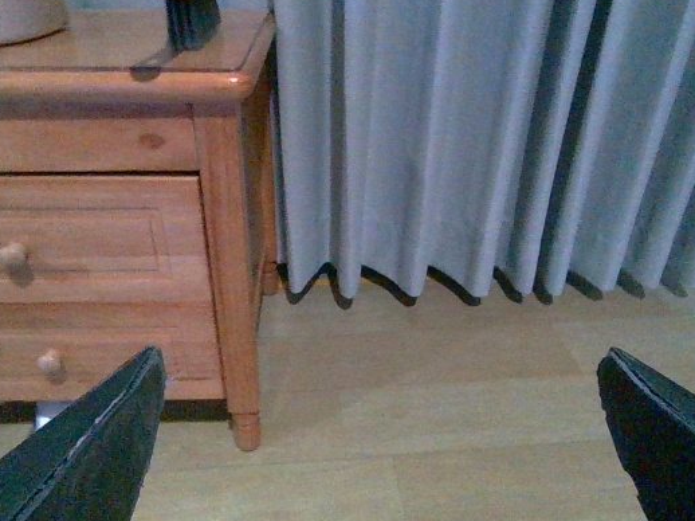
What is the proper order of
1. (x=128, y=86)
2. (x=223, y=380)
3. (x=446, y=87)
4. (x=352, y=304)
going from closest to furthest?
(x=128, y=86)
(x=223, y=380)
(x=446, y=87)
(x=352, y=304)

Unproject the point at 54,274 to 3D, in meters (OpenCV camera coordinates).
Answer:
(-0.310, 0.015, 0.555)

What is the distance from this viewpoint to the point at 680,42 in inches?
29.46

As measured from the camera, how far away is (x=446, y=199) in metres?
0.887

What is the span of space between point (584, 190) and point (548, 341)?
0.283m

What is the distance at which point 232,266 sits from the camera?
0.562 m

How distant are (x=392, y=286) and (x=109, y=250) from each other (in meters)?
0.643

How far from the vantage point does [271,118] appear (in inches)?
32.68

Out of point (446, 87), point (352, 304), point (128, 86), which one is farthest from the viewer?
point (352, 304)

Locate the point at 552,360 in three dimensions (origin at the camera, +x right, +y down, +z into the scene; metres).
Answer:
(0.353, 0.172, 0.932)

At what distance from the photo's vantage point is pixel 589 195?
2.960 ft

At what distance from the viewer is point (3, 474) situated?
0.222 ft

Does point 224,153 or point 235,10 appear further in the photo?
point 235,10

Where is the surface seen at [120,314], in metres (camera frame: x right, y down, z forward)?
(-0.254, 0.061, 0.590)

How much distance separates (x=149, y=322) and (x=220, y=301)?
9.0 cm

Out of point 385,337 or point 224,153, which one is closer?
point 224,153

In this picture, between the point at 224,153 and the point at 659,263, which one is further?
the point at 659,263

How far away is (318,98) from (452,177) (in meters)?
0.251

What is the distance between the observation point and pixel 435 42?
76.5cm

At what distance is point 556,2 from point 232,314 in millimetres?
629

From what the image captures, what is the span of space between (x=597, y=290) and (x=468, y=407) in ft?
1.407

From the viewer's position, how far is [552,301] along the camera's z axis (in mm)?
1052

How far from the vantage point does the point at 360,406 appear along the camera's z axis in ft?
2.739
